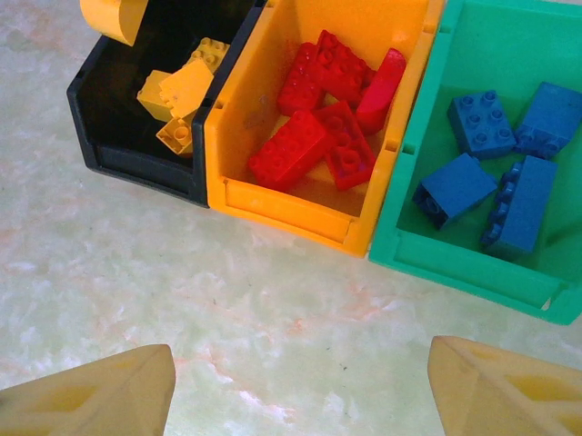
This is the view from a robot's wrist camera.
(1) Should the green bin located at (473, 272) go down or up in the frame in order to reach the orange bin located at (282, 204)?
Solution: up
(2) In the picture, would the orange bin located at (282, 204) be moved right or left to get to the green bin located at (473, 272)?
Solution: right
